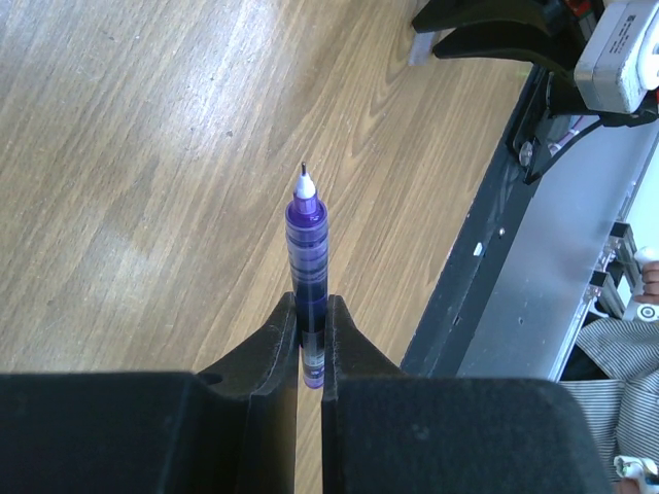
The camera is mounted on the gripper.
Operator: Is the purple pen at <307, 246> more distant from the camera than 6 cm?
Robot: yes
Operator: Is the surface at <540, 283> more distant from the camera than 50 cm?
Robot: yes
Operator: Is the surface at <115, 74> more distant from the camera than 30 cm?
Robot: no
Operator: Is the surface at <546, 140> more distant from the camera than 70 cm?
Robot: no
